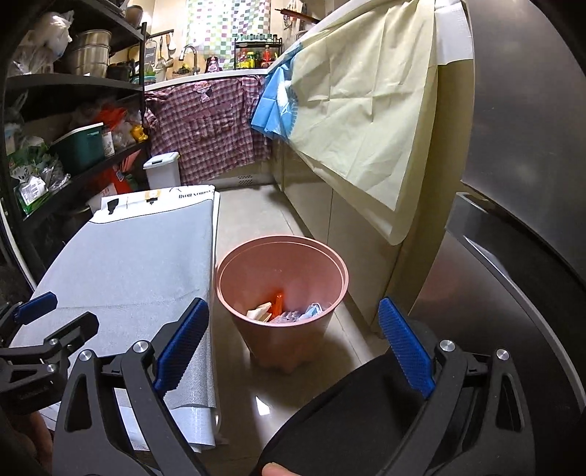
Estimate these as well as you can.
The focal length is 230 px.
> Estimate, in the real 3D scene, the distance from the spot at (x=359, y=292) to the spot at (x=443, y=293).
approximately 36.4cm
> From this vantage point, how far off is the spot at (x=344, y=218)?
approximately 56.4cm
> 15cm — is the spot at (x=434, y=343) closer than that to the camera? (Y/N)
Y
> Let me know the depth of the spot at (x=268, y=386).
approximately 44.6cm
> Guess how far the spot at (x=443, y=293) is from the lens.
approximately 18.2cm
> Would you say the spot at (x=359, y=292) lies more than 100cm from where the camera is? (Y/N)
N
